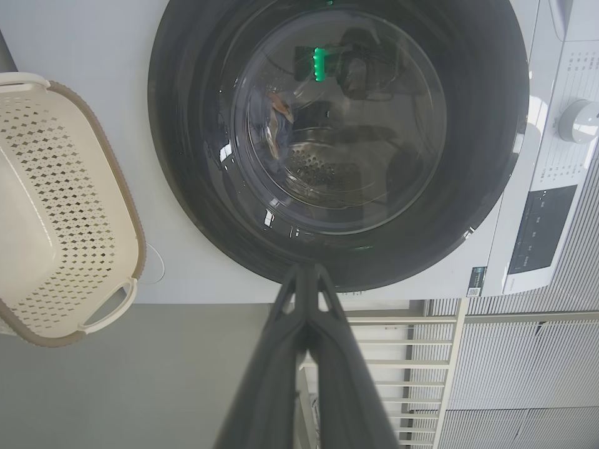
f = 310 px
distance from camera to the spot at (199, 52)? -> That's 348 mm.
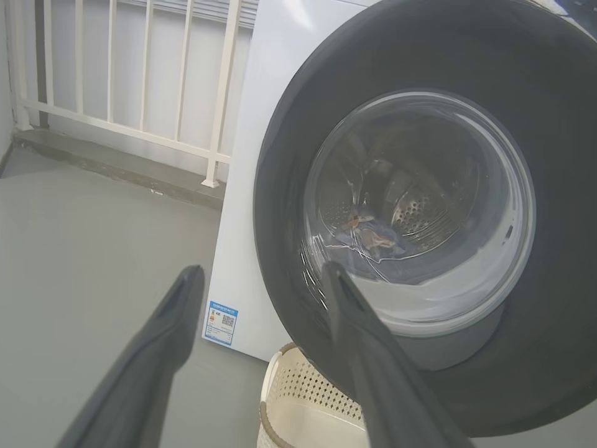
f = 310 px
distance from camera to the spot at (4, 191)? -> That's 1026 mm.
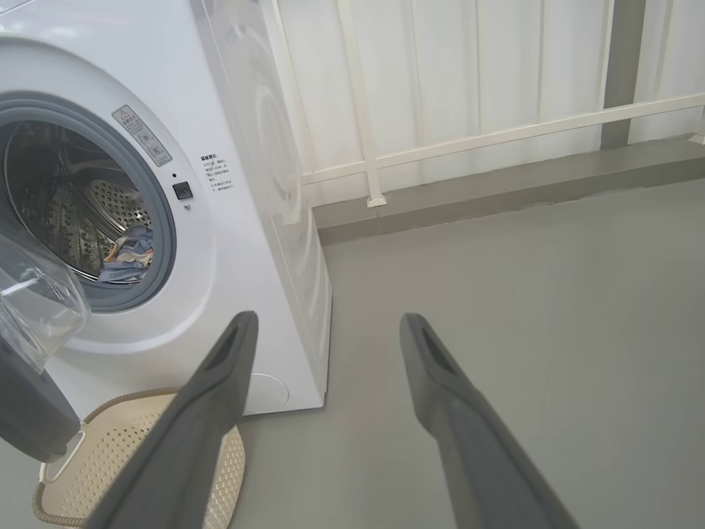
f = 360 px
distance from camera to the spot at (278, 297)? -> That's 512 mm.
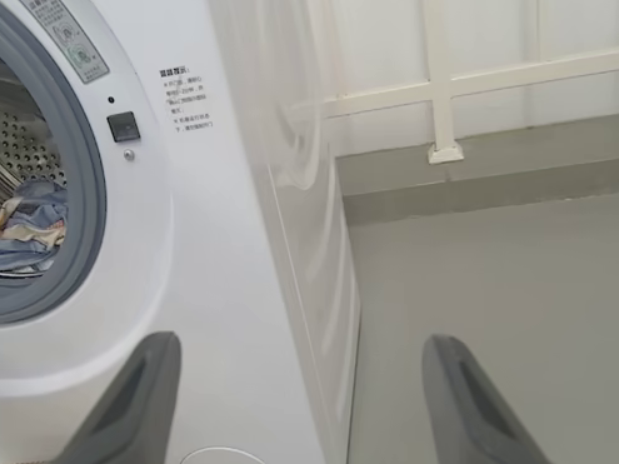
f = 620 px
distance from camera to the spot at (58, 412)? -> That's 580 mm.
